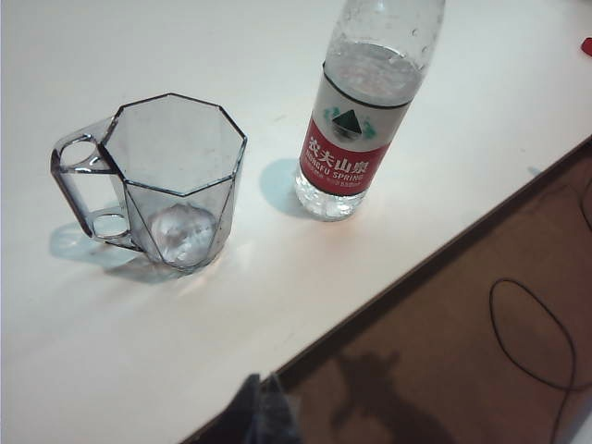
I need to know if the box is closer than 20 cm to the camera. I can't spot any box.
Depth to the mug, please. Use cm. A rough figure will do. 30 cm.
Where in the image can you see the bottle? (351,140)
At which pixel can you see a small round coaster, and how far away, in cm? I can't find the small round coaster in this picture.
